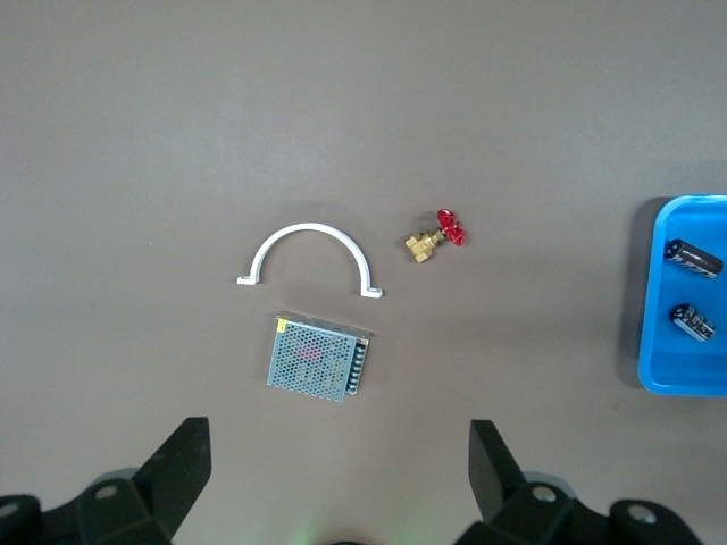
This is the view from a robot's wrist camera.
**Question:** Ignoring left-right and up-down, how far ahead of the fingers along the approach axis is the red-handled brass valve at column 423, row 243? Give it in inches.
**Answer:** 16.6 in

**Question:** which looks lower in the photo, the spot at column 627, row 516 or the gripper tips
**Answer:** the spot at column 627, row 516

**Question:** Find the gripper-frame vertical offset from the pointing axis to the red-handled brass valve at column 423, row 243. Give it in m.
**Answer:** 0.070 m up

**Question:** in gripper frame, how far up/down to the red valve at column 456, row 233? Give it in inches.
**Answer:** 3.3 in up

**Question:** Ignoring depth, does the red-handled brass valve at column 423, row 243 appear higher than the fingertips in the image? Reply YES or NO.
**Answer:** YES

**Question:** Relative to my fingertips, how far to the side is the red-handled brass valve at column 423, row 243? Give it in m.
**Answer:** 0.083 m to the right

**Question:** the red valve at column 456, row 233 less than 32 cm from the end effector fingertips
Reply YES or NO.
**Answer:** NO

